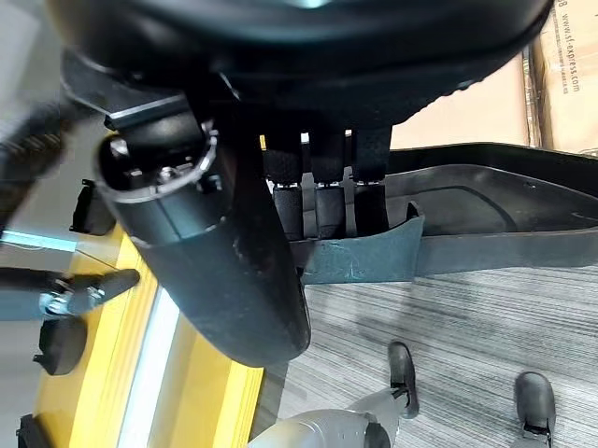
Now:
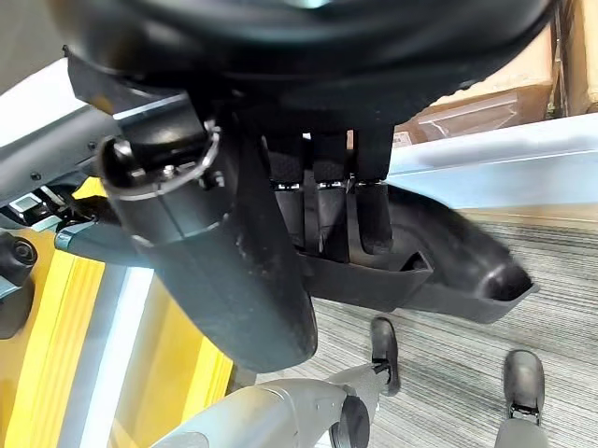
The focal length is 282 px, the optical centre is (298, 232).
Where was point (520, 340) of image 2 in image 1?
[530, 362]
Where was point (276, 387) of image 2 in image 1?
[306, 420]
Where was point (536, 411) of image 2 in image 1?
[548, 430]
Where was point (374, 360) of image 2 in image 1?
[392, 385]
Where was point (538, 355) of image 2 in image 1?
[548, 376]
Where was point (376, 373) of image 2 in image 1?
[395, 398]
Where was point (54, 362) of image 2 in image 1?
[108, 398]
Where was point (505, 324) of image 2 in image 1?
[515, 347]
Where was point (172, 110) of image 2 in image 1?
on the gripper
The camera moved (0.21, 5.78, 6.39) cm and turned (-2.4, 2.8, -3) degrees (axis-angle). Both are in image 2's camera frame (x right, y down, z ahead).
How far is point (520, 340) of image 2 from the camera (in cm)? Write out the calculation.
In image 1: (530, 362)
Lens distortion: small
Corrected for the turn = (530, 362) rotated by (2.4, -2.8, 3) degrees = (498, 354)
Shift in x = 498 - 520 = -22 px
Pixels from centre = 498 - 298 = 200 px
Depth = (focal length · move right - pixels from centre · move ahead) / shift = (282 · 0.21 - 200 · 6.39) / (-22) = (59.22 - 1278) / (-22) = -1218.78 / (-22) = 55.4 cm
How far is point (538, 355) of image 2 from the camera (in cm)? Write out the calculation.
In image 1: (548, 376)
Lens distortion: small
Corrected for the turn = (548, 376) rotated by (2.4, -2.8, 3) degrees = (513, 368)
Shift in x = 513 - 538 = -25 px
Pixels from centre = 513 - 298 = 215 px
Depth = (focal length · move right - pixels from centre · move ahead) / shift = (282 · 0.21 - 215 · 6.39) / (-25) = (59.22 - 1373.85) / (-25) = -1314.63 / (-25) = 52.6 cm
